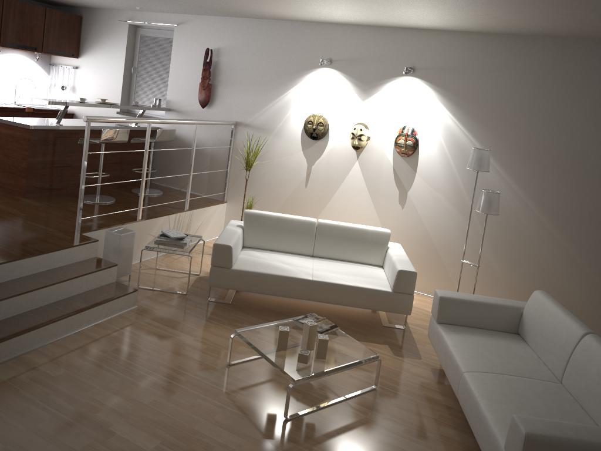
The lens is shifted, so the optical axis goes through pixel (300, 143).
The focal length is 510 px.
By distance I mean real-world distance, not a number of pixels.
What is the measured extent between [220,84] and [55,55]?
2903mm

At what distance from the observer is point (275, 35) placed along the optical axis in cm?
627

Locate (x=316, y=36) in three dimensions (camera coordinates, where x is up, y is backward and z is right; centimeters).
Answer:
(125, -603, 18)

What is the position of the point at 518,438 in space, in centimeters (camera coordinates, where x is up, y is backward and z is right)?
(-133, -232, 98)

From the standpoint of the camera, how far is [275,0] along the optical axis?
4952 millimetres

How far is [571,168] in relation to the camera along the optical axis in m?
4.86

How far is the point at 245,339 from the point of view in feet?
11.4

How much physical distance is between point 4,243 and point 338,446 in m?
2.96

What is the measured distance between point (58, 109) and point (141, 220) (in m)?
3.38

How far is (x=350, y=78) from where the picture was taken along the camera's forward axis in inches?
230

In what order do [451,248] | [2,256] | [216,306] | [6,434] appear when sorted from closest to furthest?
[6,434]
[2,256]
[216,306]
[451,248]

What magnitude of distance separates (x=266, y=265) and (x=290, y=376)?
5.03 ft

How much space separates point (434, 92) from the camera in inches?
213

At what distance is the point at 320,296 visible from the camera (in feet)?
14.5

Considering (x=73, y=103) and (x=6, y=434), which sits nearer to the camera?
(x=6, y=434)

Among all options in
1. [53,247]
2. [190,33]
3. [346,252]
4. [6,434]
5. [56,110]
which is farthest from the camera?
[56,110]

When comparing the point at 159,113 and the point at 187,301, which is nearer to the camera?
the point at 187,301

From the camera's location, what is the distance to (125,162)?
21.9 feet

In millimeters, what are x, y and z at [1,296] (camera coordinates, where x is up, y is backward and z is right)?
(-1041, -3499, -2036)

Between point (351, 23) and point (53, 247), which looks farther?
point (351, 23)

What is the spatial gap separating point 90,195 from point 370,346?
364 centimetres

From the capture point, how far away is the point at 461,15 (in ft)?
14.7

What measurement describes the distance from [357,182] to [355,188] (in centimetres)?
7
